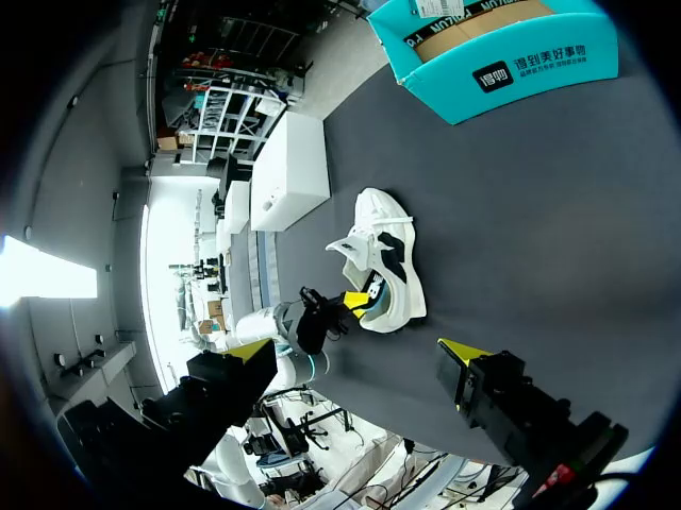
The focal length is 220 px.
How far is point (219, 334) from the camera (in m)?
3.71
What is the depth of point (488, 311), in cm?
30.8
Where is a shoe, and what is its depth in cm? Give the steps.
Location: (377, 249)
Edges: (345, 275), (413, 244)
Span in the image = sqrt((413 - 345)^2 + (275 - 244)^2) = 75 px
Physical span ≈ 14.0 cm
Depth = focal length * physical span / span in the image = 220 * 14.0 / 75 = 41.1 cm
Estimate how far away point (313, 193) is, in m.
0.59
